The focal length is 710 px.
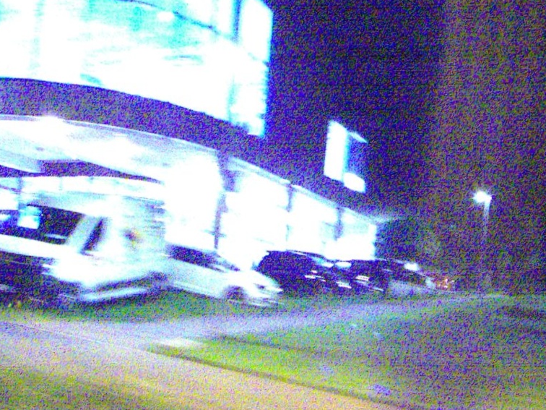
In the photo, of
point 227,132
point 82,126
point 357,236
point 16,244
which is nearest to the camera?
point 16,244

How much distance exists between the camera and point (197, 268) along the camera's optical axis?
2033 cm

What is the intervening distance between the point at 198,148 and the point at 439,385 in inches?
898

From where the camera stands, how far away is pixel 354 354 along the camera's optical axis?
11.3m

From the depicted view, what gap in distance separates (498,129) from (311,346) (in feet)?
30.9

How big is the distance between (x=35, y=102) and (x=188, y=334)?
1254 cm

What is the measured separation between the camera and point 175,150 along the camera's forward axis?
94.3 ft

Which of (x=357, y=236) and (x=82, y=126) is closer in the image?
(x=82, y=126)

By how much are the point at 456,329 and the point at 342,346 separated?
376 inches

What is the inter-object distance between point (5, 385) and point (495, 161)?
4711 millimetres

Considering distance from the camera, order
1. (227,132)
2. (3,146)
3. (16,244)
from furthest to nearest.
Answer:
(3,146), (227,132), (16,244)

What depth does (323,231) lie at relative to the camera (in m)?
51.3

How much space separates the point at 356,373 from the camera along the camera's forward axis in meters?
9.81

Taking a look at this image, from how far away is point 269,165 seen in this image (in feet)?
93.6

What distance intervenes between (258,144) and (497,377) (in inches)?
737

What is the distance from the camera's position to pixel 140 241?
17015 mm

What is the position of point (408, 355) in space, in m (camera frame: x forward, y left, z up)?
(11.42, -2.22, -2.37)

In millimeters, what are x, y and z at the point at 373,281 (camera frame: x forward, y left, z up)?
(31436, -4524, -3285)

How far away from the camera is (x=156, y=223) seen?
58.5 feet

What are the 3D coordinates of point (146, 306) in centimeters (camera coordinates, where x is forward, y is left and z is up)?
(1665, 294, -229)

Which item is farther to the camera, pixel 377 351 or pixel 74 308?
pixel 74 308

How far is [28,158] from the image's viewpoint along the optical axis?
3397cm

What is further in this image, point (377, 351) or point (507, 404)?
point (377, 351)
